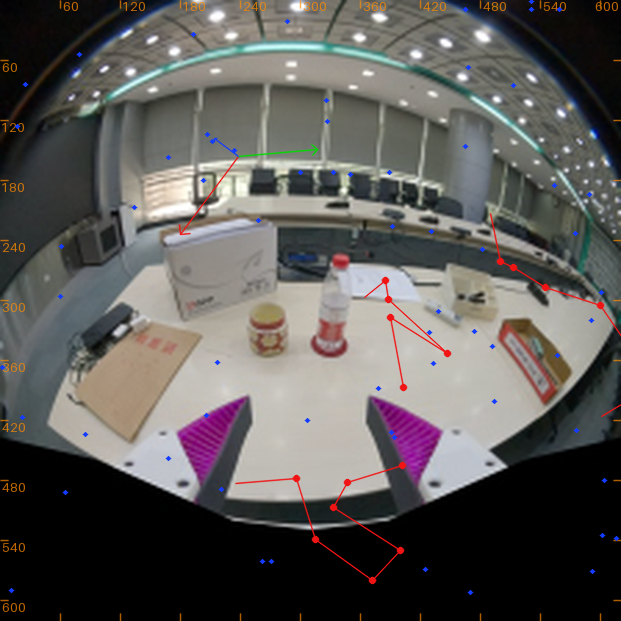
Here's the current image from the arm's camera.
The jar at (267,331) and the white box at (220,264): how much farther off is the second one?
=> Close to 9.7 cm.
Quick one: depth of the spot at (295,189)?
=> It's about 439.1 cm away.
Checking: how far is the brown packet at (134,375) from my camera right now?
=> Roughly 43.0 cm.
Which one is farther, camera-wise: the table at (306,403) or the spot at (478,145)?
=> The farther one is the spot at (478,145).
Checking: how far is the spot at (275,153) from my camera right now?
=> Looks like 429.1 cm.
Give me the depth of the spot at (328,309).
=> The depth is 49.6 cm.
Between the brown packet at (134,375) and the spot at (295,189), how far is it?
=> roughly 469.4 cm
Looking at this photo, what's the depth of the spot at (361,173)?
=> I'd say 496.0 cm.
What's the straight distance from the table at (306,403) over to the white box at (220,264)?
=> It comes to 40.8 cm.
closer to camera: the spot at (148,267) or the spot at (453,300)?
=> The spot at (453,300).
